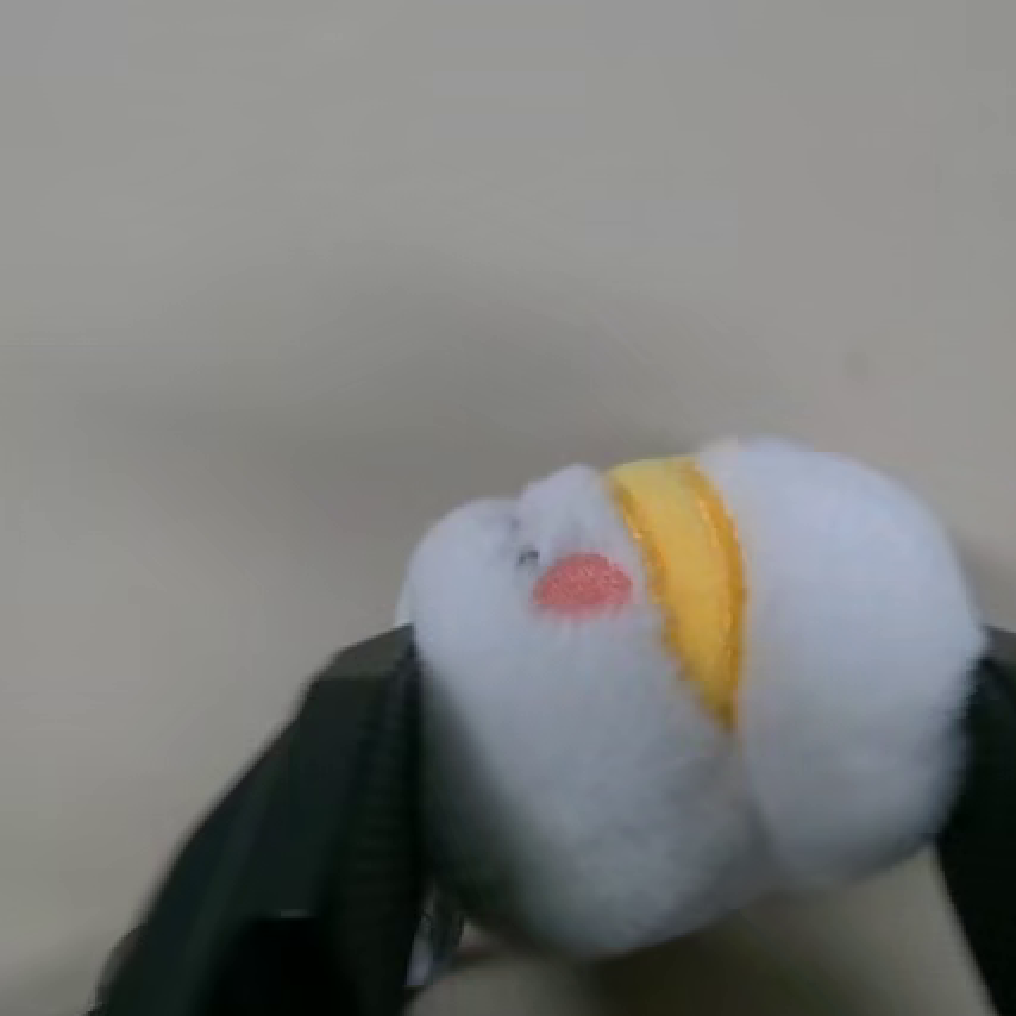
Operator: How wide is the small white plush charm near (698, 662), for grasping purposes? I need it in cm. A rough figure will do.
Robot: Just about 5 centimeters.
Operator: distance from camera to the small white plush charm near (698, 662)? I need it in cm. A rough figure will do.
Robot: 8 centimeters or so.
